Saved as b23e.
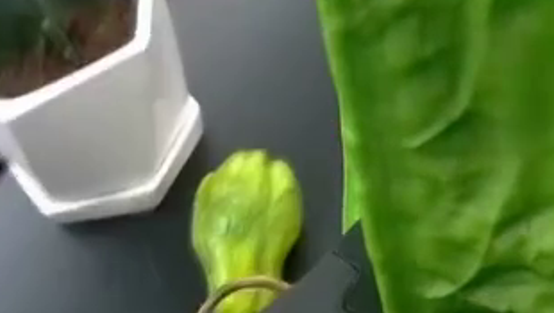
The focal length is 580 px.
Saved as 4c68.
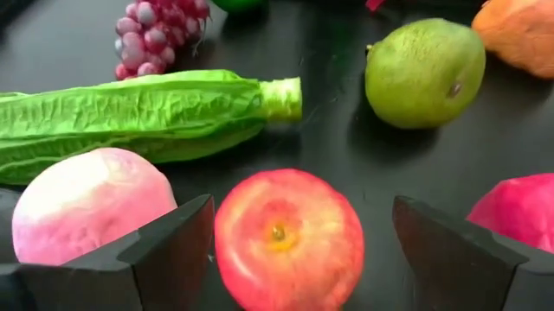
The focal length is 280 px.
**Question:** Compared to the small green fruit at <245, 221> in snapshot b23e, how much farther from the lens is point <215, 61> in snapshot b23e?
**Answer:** About 14.5 cm

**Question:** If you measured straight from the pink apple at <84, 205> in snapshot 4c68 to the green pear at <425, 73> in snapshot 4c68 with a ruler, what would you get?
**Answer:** About 19.6 cm

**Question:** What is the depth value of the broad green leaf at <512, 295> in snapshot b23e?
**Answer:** About 5.9 cm

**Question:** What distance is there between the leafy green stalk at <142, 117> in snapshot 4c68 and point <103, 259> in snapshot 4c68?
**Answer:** About 14.2 cm

